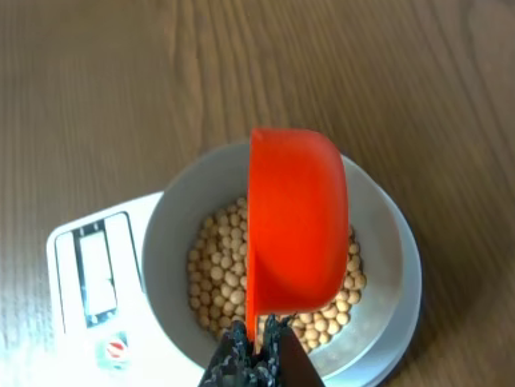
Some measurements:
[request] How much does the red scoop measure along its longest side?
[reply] 6 cm
